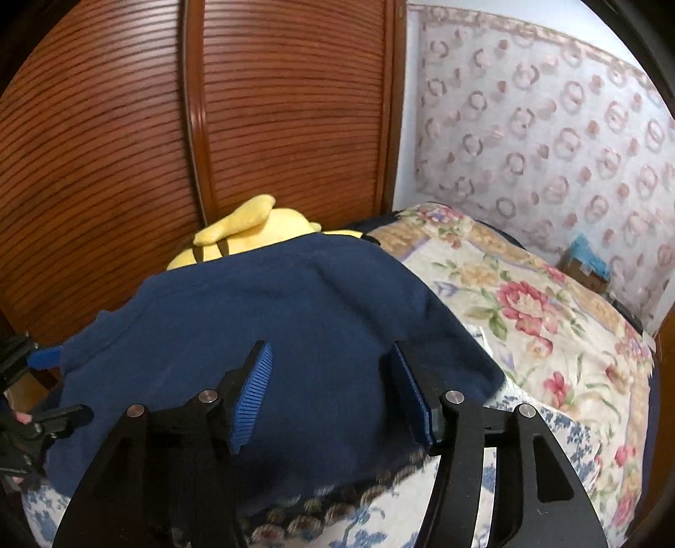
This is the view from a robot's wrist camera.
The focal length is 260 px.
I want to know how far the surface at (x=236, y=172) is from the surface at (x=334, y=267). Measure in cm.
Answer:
roughly 54.4 cm
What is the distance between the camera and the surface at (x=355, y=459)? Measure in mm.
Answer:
roughly 81 mm
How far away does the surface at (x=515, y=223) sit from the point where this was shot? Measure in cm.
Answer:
roughly 135.9 cm
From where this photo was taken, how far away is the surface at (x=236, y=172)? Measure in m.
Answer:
roughly 0.574 m
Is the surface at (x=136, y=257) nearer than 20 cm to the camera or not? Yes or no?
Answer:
no
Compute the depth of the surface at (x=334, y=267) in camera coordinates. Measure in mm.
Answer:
roughly 154 mm
